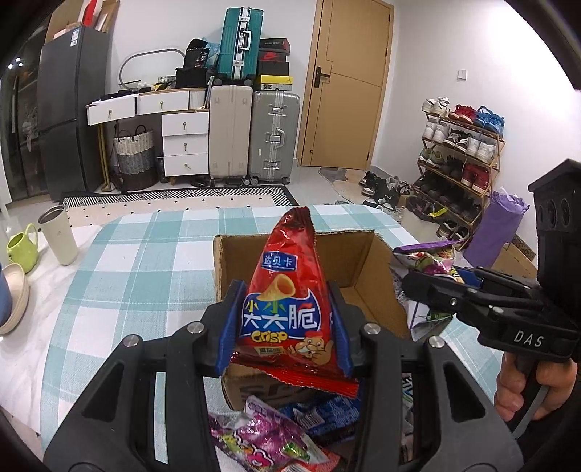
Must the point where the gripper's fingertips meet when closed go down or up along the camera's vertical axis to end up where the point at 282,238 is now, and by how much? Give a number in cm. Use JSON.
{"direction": "up", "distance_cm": 3.0}

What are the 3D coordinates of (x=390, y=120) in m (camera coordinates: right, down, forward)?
(1.390, -1.434, 2.477)

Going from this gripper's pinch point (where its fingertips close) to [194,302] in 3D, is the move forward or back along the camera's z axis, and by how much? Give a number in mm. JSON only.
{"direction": "forward", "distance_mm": 184}

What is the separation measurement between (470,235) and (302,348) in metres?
2.086

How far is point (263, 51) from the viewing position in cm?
151.6

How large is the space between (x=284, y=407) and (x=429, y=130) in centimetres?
222.7

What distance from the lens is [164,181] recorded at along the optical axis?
1856mm

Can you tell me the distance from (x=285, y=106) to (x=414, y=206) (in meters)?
1.269

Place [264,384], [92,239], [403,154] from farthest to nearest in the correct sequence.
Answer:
[403,154]
[92,239]
[264,384]

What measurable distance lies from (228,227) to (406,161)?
2.545 meters

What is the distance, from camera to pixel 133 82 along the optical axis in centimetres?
139.3

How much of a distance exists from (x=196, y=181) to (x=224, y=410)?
1.964 m

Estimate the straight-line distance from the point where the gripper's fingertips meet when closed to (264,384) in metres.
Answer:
0.088

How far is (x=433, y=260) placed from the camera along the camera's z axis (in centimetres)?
15.5

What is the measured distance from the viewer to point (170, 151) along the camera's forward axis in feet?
5.334

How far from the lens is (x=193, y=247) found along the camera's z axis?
1.393ft

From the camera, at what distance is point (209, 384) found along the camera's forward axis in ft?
0.692

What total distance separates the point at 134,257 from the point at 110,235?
0.124 m

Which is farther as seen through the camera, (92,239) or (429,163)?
(429,163)

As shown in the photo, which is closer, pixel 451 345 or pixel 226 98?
pixel 451 345

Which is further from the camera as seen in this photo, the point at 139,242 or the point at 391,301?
the point at 139,242

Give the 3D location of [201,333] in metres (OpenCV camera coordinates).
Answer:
(-0.031, 0.038, 0.072)

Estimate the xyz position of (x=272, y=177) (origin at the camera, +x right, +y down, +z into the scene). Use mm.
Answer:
(-111, -470, 1995)

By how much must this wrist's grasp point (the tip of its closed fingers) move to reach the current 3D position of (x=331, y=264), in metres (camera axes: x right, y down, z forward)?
(0.069, 0.019, 0.196)

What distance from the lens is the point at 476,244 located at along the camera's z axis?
132.9cm

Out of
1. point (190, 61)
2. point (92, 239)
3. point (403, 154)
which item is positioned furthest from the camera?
point (403, 154)

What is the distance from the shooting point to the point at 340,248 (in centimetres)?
31.5
